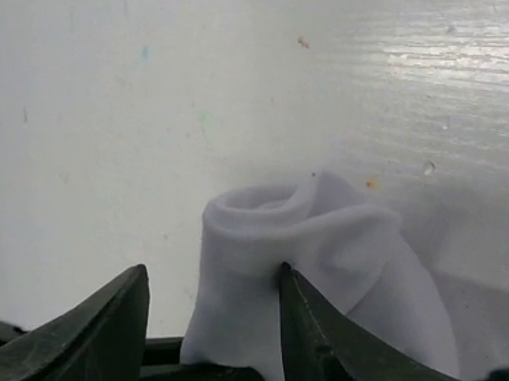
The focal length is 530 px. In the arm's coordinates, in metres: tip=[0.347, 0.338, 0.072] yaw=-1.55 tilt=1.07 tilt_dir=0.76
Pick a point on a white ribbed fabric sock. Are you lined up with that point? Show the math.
White ribbed fabric sock: at (322, 226)
Going straight down, the gripper lands at: (237, 275)
Offset right in the picture ≈ 0.018 m
Offset up in the picture ≈ 0.016 m
Picture right, in the arm's axes = (cos(yaw), sin(yaw)) = (cos(-1.55), sin(-1.55)) = (0.021, -1.000)
Picture up, in the arm's axes = (-sin(yaw), cos(yaw)) = (1.000, 0.021)
Move = offset right × picture right + offset up × picture up = 0.018 × (0.021, -1.000) + 0.016 × (1.000, 0.021) = (0.016, -0.018) m
New position = tip + move = (0.347, 0.338) + (0.016, -0.018) = (0.363, 0.320) m
Distance to move = √(0.016² + (-0.018)²) = 0.024 m
Lined up (within 0.02 m)? 0.024 ≥ 0.02, so no
